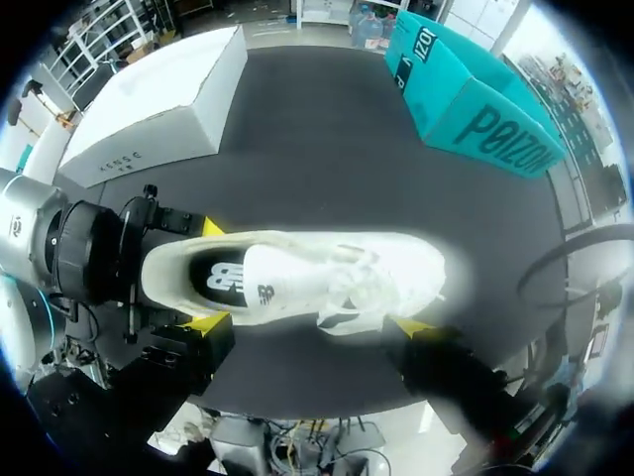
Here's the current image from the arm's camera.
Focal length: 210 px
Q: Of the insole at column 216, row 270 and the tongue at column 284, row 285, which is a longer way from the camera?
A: The insole
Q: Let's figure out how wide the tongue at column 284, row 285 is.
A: Approx. 6.4 centimeters
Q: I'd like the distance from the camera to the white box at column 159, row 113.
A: Approx. 16.9 centimeters
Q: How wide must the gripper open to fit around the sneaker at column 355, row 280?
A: Approx. 6.7 centimeters
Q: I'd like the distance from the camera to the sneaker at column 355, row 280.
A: Approx. 16.3 centimeters
